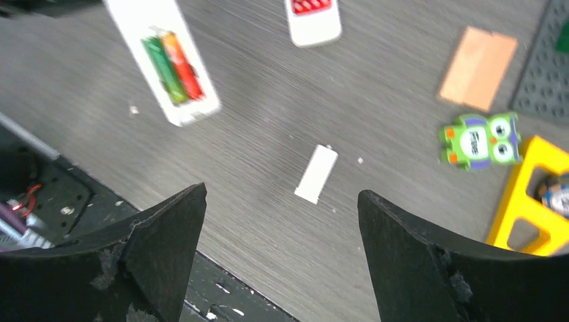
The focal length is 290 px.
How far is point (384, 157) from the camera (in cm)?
31.6
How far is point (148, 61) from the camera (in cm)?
18.0
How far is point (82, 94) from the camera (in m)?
0.36
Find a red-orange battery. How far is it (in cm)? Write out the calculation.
Position in the image: (184, 70)
Edges: (164, 32), (198, 98)
Size in pixels = √((198 - 164)² + (98 - 32)²) = 74 px
True size ≈ 4.5 cm
Distance = focal length × true size / size in pixels = 290 × 4.5 / 74 = 17.6 cm
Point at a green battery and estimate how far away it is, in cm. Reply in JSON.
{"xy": [170, 80], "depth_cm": 18.5}
